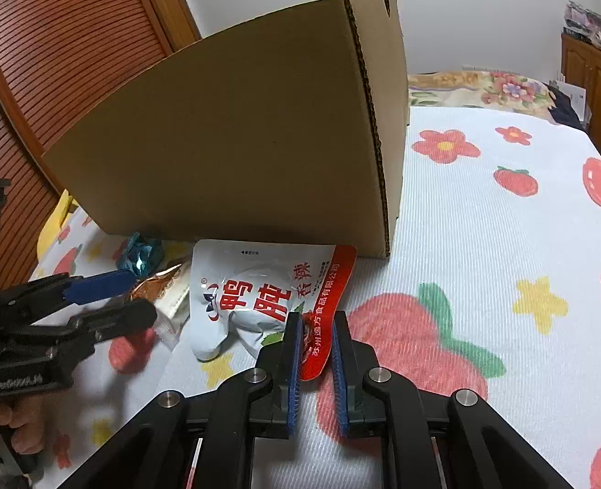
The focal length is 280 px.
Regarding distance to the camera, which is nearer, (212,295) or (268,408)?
(268,408)

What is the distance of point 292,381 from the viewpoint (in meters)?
0.07

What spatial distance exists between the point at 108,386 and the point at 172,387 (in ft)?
0.20

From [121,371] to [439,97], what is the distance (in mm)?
1063

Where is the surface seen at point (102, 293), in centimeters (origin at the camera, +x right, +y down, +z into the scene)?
(-14.0, 3.3, 16.1)

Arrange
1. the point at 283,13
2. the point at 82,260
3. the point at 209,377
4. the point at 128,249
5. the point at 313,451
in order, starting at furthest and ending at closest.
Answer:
1. the point at 82,260
2. the point at 128,249
3. the point at 209,377
4. the point at 313,451
5. the point at 283,13

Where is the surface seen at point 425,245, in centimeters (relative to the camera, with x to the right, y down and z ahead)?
(6.7, 0.1, 14.2)

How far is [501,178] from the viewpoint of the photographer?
0.15m

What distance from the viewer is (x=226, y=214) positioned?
156 millimetres

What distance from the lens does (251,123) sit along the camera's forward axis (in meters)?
0.10

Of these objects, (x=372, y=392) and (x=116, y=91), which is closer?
(x=372, y=392)

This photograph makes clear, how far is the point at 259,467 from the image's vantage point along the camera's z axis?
0.09 meters

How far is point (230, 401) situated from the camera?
64 mm

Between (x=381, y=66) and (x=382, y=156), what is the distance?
0.131 ft

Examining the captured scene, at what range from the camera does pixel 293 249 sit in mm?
139

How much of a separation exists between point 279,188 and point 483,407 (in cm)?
11.5

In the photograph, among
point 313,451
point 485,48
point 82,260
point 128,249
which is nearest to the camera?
point 313,451

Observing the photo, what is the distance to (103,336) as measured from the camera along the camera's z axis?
4.66 inches

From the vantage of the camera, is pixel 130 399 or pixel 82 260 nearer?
pixel 130 399

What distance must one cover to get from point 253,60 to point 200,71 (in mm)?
23

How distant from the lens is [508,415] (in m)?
0.07

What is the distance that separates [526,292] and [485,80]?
1.12m

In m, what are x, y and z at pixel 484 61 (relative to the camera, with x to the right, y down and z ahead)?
(1.186, -1.218, 1.259)
